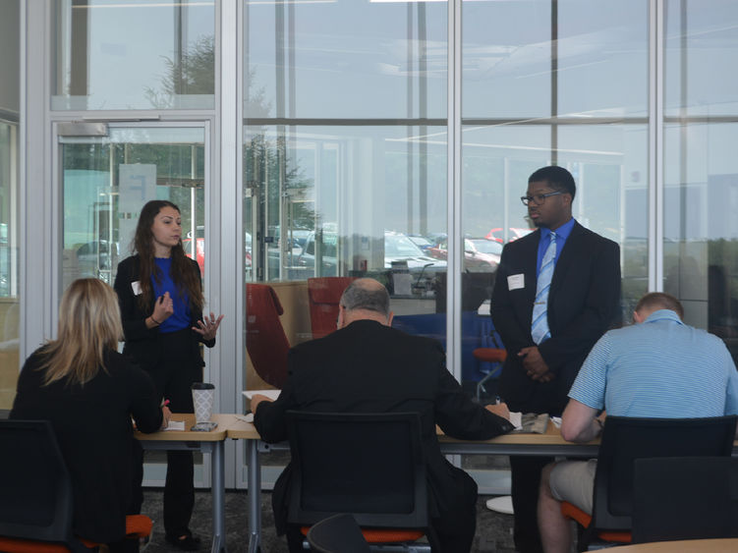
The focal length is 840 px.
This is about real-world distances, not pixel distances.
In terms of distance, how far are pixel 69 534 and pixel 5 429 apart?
0.42m

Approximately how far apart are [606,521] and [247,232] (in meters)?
3.25

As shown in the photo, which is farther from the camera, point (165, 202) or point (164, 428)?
point (165, 202)

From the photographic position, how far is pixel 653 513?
2182mm

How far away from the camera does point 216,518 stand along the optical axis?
3.49 metres

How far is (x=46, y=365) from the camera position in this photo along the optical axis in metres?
2.91

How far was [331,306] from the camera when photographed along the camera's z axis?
215 inches

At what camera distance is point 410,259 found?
543cm

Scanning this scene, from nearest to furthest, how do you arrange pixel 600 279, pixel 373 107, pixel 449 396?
pixel 449 396 → pixel 600 279 → pixel 373 107

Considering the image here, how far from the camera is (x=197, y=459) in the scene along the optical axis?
567 cm

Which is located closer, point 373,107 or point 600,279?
point 600,279

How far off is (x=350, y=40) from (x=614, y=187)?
76.4 inches

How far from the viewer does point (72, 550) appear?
2.82 metres

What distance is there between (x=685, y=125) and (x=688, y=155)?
7.6 inches

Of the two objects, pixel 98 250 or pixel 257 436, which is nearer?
pixel 257 436

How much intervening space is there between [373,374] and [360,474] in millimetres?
339

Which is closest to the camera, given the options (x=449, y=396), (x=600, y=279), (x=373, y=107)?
(x=449, y=396)

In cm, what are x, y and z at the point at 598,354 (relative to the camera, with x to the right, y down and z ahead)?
(84, 28, 307)

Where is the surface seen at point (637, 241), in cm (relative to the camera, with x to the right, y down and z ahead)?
(171, -23, 535)

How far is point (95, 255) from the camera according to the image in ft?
18.4

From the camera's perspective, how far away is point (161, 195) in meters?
5.54

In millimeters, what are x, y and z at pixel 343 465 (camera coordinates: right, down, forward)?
(-86, 634, 2814)

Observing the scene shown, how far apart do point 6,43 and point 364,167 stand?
2569mm
